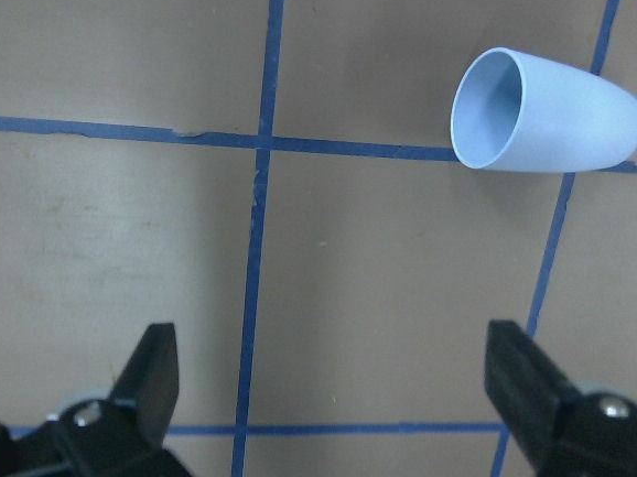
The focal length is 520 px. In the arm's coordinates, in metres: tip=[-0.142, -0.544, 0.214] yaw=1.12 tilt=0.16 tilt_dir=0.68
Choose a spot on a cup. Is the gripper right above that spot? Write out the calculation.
Cup: pixel (528, 114)
Going straight down, the gripper lands at: (271, 181)
Error right in the picture ≈ 0.147 m
Error up in the picture ≈ 0.051 m
Picture right, in the arm's axes = (cos(yaw), sin(yaw)) = (cos(1.12), sin(1.12)) = (0.436, 0.900)
Picture up, in the arm's axes = (-sin(yaw), cos(yaw)) = (-0.900, 0.436)
Move = error right × picture right + error up × picture up = 0.147 × (0.436, 0.900) + 0.051 × (-0.900, 0.436) = (0.018, 0.155) m
Goal = tip + move = (-0.142, -0.544) + (0.018, 0.155) = (-0.124, -0.389) m
Distance to move = √(0.018² + 0.155²) = 0.156 m
Lined up (within 0.02 m)? 0.156 ≥ 0.02, so no
